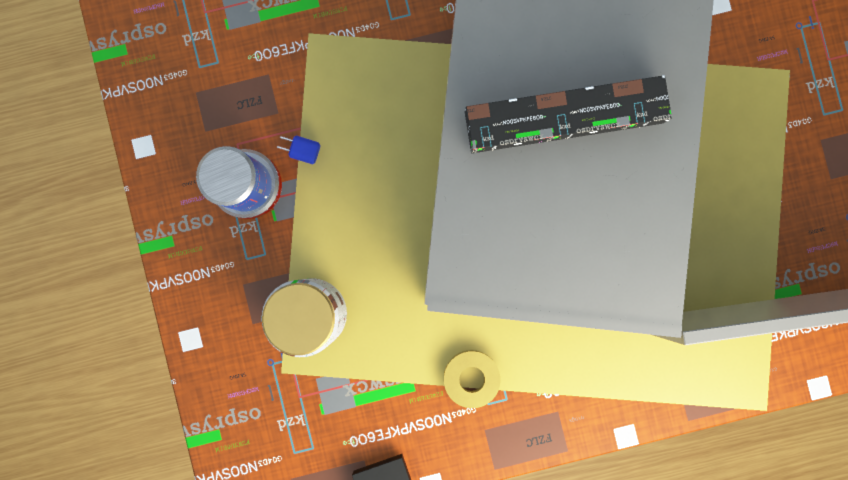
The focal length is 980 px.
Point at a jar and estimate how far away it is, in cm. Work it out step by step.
Position in the image: (303, 316)
Edges: (276, 289), (330, 343)
Apparent size = √((330 - 276)² + (343 - 289)²) = 76 px
True size ≈ 8.6 cm
Distance from the camera = focal length · true size / apparent size = 980 · 8.6 / 76 = 110.9 cm
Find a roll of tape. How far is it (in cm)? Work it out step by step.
Position in the image: (478, 394)
Edges: (472, 350), (472, 407)
Apparent size = 407 - 350 = 57 px
True size ≈ 7.0 cm
Distance from the camera = focal length · true size / apparent size = 980 · 7.0 / 57 = 120.4 cm
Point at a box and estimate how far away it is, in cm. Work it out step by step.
Position in the image: (568, 114)
Edges: (467, 130), (668, 98)
Apparent size = √((668 - 467)² + (130 - 98)²) = 204 px
True size ≈ 20.0 cm
Distance from the camera = focal length · true size / apparent size = 980 · 20.0 / 204 = 96.1 cm
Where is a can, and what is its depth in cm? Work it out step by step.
Position in the image: (233, 179)
Edges: (221, 205), (246, 154)
Apparent size = √((246 - 221)² + (205 - 154)²) = 57 px
True size ≈ 6.3 cm
Distance from the camera = focal length · true size / apparent size = 980 · 6.3 / 57 = 108.3 cm
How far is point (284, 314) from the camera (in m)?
1.095
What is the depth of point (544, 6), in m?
1.004
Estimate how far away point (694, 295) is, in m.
1.236
